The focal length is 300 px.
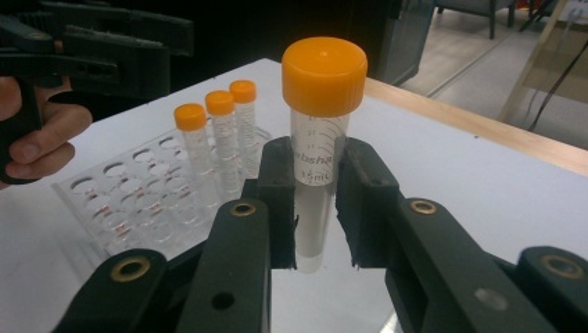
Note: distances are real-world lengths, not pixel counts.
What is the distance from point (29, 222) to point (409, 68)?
2.005 meters

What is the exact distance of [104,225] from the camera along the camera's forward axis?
0.642 ft

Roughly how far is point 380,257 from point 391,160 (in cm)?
28.7

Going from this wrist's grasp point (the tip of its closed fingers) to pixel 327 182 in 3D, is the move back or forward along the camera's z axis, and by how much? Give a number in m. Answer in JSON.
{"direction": "back", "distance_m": 0.018}

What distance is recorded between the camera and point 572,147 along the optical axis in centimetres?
40.7

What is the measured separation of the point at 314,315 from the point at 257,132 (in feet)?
0.507

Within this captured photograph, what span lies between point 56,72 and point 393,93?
1.607ft

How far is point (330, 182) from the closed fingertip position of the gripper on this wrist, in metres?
0.017

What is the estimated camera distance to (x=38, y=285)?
0.233 metres

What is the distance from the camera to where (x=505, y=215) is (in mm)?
293

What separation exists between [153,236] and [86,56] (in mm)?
130

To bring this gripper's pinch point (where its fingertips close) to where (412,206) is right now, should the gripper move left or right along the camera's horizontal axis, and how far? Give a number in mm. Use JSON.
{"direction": "right", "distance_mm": 20}

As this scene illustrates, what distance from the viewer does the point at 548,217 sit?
0.954ft

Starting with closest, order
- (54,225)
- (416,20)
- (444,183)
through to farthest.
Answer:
1. (54,225)
2. (444,183)
3. (416,20)

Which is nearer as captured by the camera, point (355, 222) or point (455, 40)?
point (355, 222)

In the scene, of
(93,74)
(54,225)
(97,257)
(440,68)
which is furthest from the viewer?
(440,68)

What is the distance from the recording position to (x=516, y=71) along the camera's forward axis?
229.0cm

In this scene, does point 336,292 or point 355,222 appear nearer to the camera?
point 355,222

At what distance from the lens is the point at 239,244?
2.40 inches

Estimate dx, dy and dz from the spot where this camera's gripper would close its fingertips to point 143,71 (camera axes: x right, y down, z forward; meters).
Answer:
(-0.075, -0.051, 0.020)

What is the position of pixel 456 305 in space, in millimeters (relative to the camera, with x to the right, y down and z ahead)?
(26, 22, 47)

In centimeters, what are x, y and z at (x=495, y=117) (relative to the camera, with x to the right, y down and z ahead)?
(119.7, -29.7, 176.5)

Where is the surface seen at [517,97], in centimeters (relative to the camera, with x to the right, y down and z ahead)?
(102.3, -31.7, 135.8)

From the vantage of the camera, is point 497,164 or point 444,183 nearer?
point 444,183

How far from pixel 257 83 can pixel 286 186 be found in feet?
1.494

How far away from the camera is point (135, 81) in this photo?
133 millimetres

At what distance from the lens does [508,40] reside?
2840 mm
